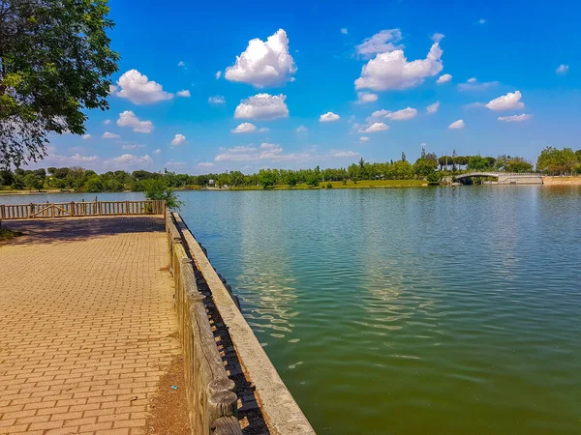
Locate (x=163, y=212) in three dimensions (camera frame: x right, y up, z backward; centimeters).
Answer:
(-1052, 44, -3212)

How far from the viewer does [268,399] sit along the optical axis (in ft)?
11.8

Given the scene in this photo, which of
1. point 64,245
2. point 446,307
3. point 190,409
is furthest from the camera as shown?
point 64,245

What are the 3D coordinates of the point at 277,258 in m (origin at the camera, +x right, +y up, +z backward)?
(-0.61, -1.91, -18.03)

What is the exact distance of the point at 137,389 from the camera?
16.0ft

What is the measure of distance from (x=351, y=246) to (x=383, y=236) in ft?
14.5

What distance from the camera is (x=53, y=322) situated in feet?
24.1

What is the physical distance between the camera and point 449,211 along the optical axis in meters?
40.1

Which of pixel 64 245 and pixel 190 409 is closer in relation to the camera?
pixel 190 409

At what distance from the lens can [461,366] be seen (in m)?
7.32

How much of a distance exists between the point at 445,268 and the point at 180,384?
12.5 meters

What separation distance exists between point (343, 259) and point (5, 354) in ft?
42.5

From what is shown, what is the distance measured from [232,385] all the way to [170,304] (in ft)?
21.1

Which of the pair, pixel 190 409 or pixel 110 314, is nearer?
pixel 190 409

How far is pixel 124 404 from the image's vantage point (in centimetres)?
452

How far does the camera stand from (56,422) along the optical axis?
13.7 feet

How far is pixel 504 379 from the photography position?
6.85m

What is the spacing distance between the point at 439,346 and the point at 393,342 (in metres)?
0.92

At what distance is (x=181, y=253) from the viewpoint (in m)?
8.48

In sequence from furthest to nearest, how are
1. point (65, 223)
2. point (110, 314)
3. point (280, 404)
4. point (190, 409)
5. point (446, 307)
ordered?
point (65, 223), point (446, 307), point (110, 314), point (190, 409), point (280, 404)

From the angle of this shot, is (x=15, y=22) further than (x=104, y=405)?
Yes

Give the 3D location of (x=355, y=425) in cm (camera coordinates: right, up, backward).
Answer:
(95, -303, -565)

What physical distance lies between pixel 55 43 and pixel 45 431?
1799 centimetres
